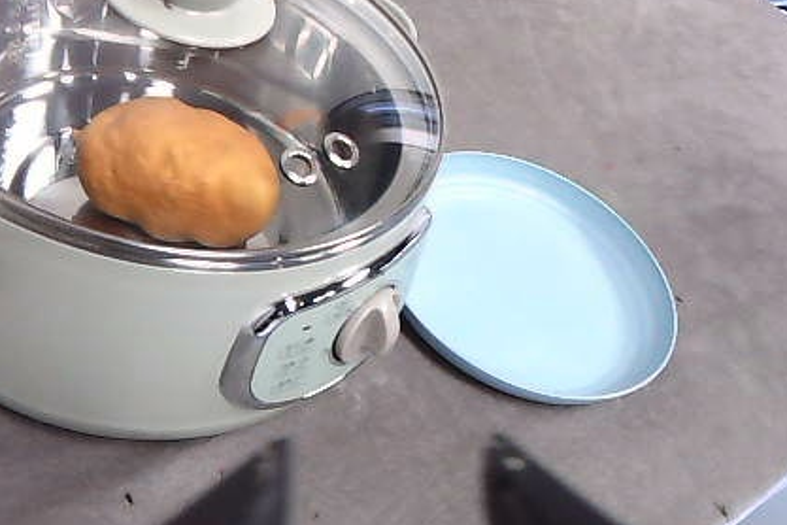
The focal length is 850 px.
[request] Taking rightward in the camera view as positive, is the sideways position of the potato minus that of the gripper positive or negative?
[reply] Negative
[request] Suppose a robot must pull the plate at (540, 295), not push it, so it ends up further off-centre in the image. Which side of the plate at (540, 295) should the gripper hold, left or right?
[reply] Right
